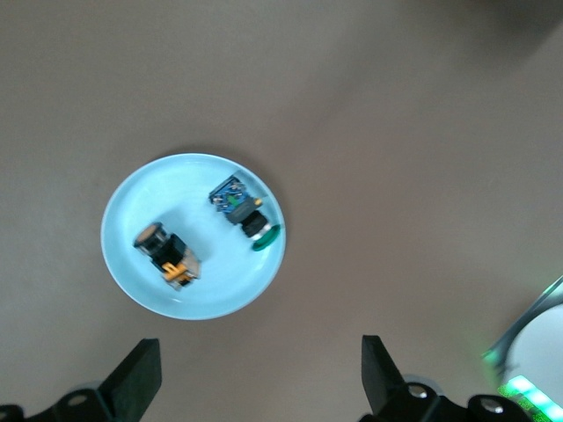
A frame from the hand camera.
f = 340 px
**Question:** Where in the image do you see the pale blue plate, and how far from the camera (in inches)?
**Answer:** (192,235), 14.5 inches

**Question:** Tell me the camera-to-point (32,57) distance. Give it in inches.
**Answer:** 11.6 inches

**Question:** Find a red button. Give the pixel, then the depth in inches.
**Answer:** I can't spot any red button.

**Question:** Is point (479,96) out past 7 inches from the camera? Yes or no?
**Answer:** yes

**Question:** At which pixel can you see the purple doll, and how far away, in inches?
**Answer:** This photo doesn't show any purple doll.

